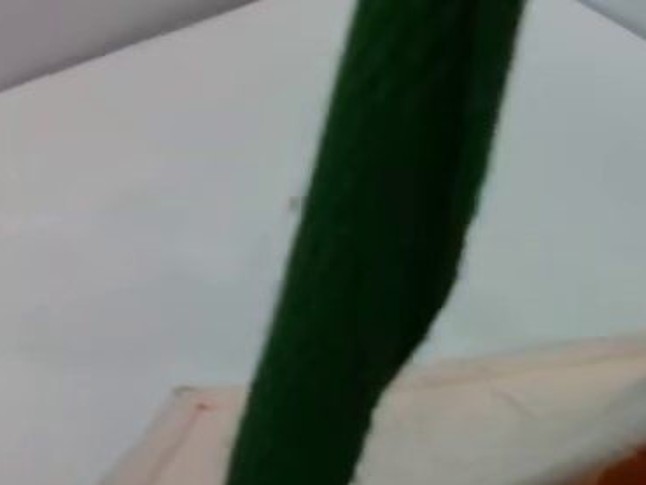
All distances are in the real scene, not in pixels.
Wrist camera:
What is the direct line distance between the point at x=142, y=421 and the point at x=32, y=466? approx. 4.4 cm
Which one's further back, the point at x=209, y=179 or the point at x=578, y=319? the point at x=209, y=179
Please tell me the depth of the point at x=224, y=165 as seen from the camera. approx. 57.5 cm
Find the distance between the point at x=32, y=466 and the camera. approx. 41.3 cm
Would you say the point at x=146, y=247 or the point at x=573, y=228 is farther from the camera? the point at x=146, y=247
